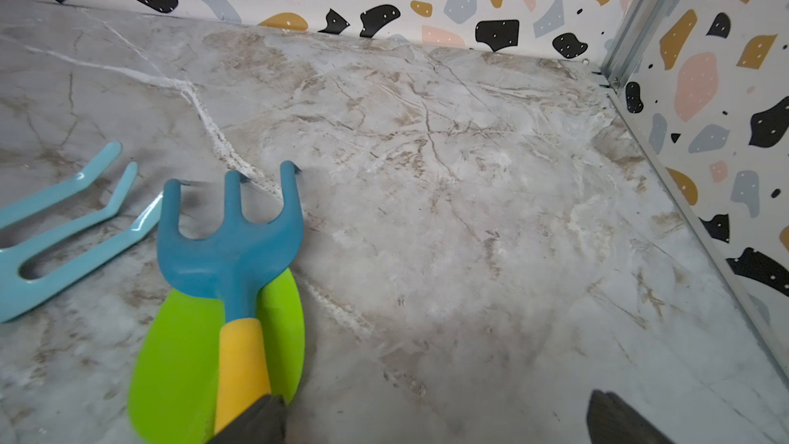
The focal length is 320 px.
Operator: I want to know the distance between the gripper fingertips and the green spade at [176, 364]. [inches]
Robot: 5.2 inches.
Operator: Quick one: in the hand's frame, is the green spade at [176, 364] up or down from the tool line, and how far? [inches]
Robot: Down 1.2 inches.
